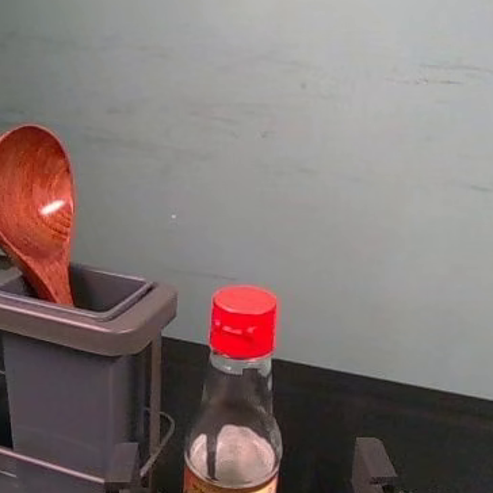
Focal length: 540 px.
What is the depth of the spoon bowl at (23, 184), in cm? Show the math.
True size ~ 7.2 cm
Opposite edges: (24, 125), (24, 276)
Apparent size = 276 - 125 = 151 px
Distance from the camera = focal length * true size / apparent size = 540 * 7.2 / 151 = 25.7 cm
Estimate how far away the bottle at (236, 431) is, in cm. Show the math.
True size ~ 4.1 cm
Opposite edges: (189, 429), (279, 433)
Apparent size = sqrt((279 - 189)**2 + (433 - 429)**2) = 90 px
Distance from the camera = focal length * true size / apparent size = 540 * 4.1 / 90 = 24.6 cm
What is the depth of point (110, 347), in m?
0.220
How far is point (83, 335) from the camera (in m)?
0.222
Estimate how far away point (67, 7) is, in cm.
77.3
